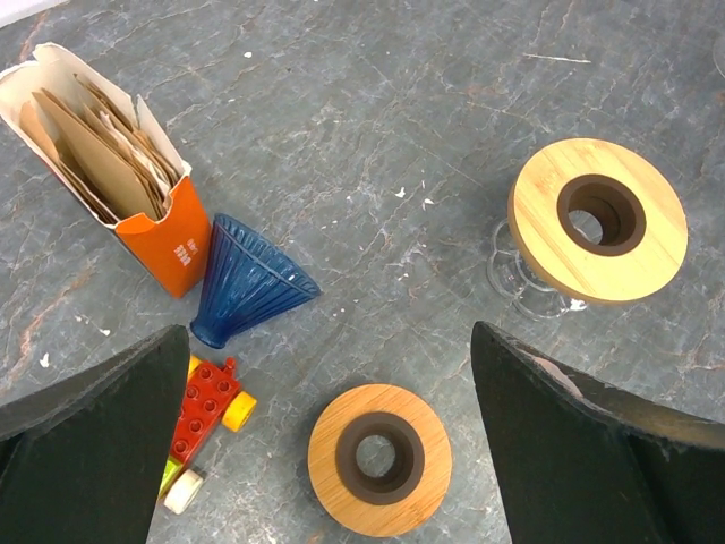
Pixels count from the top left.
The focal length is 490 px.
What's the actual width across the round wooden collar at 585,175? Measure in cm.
around 11.8 centimetres
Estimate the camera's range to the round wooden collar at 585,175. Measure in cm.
around 33.7 centimetres
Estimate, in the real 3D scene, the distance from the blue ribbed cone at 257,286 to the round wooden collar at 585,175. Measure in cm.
around 23.7 centimetres
